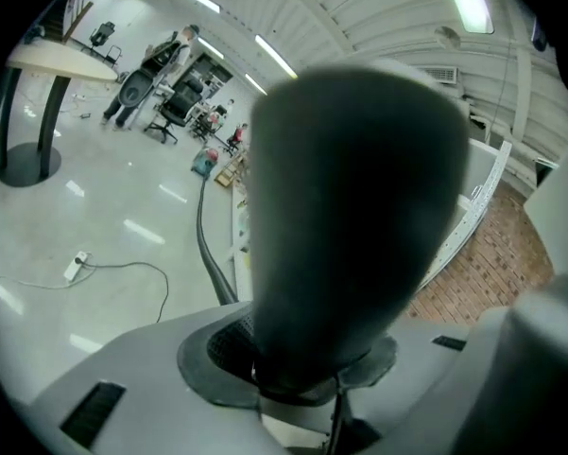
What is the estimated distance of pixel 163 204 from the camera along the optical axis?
45.31 inches

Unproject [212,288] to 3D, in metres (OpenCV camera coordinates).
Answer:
(-0.549, 0.458, 0.985)

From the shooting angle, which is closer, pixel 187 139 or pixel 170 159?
pixel 170 159

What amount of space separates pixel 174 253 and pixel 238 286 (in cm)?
55.7

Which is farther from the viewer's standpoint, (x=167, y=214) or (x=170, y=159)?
(x=170, y=159)

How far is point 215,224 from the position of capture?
158.8cm

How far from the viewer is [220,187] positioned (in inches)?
97.42

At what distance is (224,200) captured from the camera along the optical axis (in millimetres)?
2244

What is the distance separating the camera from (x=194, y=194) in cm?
166.9

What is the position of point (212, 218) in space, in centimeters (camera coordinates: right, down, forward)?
(-86.9, -11.6, 164.4)

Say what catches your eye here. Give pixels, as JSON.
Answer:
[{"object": "stretched hose", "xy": [210, 259]}]

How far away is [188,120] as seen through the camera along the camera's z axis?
2.032 metres

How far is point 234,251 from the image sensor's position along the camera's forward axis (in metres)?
1.313

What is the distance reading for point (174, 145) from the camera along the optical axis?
2.147 meters

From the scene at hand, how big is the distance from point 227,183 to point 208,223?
135.8 cm

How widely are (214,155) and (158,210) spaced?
1.451m

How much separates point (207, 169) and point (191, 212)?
1.131 meters

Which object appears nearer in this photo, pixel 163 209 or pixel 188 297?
pixel 188 297
